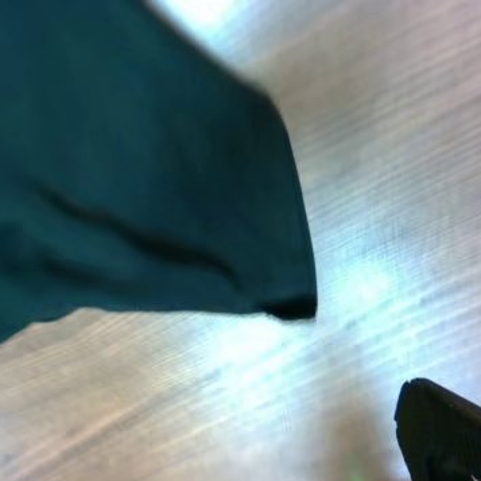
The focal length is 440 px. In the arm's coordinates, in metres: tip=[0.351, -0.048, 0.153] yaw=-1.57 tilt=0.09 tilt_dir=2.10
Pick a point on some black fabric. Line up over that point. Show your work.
Black fabric: pixel (28, 169)
Where the gripper would land: (215, 170)
Gap right in the picture ≈ -0.107 m
Gap up in the picture ≈ -0.003 m
Picture right, in the arm's axes = (cos(yaw), sin(yaw)) = (cos(-1.57), sin(-1.57)) = (0.001, -1.000)
Picture up, in the arm's axes = (-sin(yaw), cos(yaw)) = (1.000, 0.001)
Move = gap right × picture right + gap up × picture up = -0.107 × (0.001, -1.000) + (-0.003) × (1.000, 0.001) = (-0.003, 0.107) m
Target = tip + move = (0.351, -0.048) + (-0.003, 0.107) = (0.348, 0.059) m
Length of the move = √((-0.003)² + 0.107²) = 0.107 m
Already lined up (within 0.02 m)? 0.107 ≥ 0.02, so no
